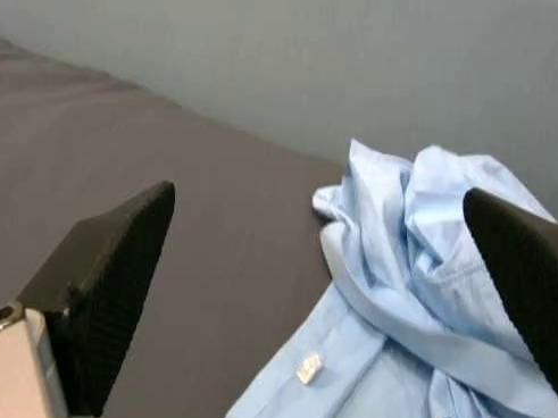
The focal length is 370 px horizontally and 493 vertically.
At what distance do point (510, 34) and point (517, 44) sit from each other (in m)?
0.019

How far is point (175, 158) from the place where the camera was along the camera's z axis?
22.54 inches

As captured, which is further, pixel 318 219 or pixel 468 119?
pixel 468 119

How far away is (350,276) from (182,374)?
0.201m

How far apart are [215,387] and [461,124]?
0.602 metres

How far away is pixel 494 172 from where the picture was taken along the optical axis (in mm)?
495

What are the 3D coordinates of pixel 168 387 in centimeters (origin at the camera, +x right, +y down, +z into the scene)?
(-9.4, 11.5, 32.0)

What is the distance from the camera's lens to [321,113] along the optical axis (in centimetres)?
74.5

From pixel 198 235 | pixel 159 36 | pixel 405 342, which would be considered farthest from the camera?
pixel 159 36

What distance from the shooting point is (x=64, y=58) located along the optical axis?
82.1cm

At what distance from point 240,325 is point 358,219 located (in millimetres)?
187

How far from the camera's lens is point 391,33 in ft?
2.229

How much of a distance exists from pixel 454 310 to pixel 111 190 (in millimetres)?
415

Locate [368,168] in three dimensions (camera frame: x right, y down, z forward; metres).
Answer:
(0.125, -0.042, 0.513)

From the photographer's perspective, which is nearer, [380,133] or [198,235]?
[198,235]

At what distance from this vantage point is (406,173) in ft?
1.640

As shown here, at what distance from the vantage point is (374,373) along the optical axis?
375 millimetres

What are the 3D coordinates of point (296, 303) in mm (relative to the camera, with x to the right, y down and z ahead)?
(19, 79, 415)

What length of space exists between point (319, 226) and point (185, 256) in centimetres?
19.5

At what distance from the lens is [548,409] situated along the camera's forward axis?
0.348 metres

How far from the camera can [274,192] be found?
57.3 centimetres

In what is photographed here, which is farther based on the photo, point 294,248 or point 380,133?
point 380,133

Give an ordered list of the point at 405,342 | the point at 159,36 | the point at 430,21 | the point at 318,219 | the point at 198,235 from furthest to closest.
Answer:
the point at 159,36 > the point at 430,21 > the point at 318,219 > the point at 198,235 > the point at 405,342
